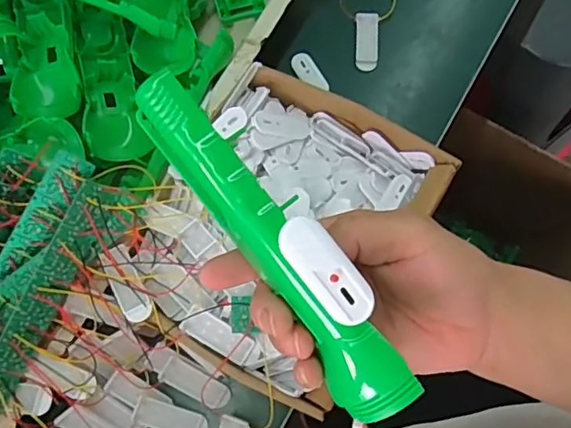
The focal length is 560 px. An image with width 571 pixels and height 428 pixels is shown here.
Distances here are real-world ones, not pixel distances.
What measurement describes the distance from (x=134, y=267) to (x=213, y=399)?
0.122m

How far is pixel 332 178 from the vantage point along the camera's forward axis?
440mm

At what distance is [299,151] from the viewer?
0.447m

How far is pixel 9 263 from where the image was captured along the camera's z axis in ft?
1.293

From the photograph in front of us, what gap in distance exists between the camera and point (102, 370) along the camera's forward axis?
1.346 feet

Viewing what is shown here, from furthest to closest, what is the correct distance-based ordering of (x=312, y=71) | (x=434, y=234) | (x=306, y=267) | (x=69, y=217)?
(x=312, y=71) > (x=69, y=217) > (x=434, y=234) > (x=306, y=267)

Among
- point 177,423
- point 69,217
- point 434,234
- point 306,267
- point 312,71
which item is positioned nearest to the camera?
point 306,267

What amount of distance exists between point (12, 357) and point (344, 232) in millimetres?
268

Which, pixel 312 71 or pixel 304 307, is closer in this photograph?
pixel 304 307

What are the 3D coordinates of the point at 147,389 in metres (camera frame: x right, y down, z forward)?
(-0.104, 0.133, 0.418)

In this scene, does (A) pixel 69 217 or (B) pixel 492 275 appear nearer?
(B) pixel 492 275

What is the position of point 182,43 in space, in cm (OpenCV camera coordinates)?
(-8.0, -13.2, 44.0)

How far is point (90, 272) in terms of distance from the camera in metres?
0.392

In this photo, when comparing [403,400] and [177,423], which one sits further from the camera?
[177,423]

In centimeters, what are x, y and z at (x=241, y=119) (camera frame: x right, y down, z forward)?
(-3.3, -7.1, 42.5)

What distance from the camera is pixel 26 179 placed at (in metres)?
0.382

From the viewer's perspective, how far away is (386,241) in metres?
0.241

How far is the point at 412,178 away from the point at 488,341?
0.199m

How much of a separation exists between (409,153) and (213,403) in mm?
247

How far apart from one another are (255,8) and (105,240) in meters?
0.234

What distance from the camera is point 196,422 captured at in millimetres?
425

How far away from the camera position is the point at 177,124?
0.218 metres

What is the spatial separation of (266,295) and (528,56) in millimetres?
613
